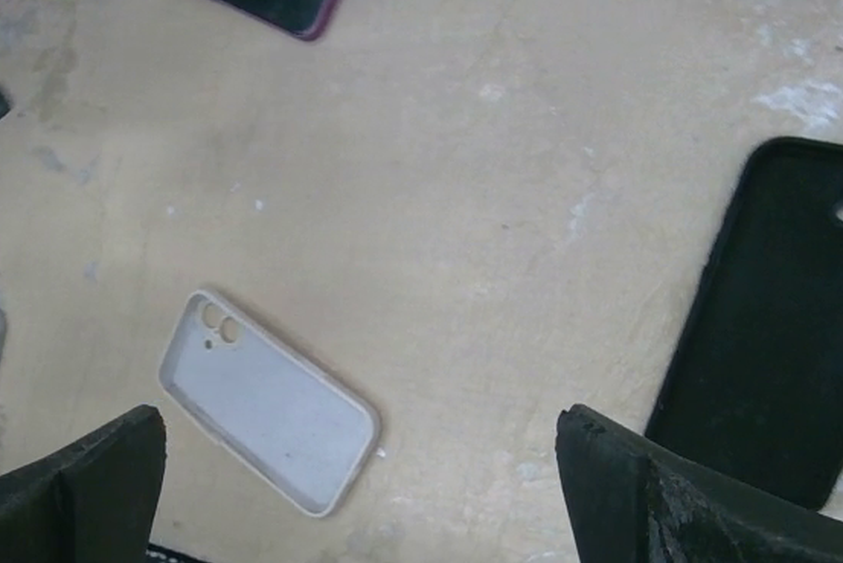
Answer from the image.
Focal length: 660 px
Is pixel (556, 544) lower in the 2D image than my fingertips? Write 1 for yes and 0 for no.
1
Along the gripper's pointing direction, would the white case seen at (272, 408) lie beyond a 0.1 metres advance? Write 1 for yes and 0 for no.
1
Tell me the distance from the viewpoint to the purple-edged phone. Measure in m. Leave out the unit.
0.377
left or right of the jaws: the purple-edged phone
left
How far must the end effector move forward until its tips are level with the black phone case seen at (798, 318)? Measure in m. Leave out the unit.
0.101
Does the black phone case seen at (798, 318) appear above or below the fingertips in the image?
above
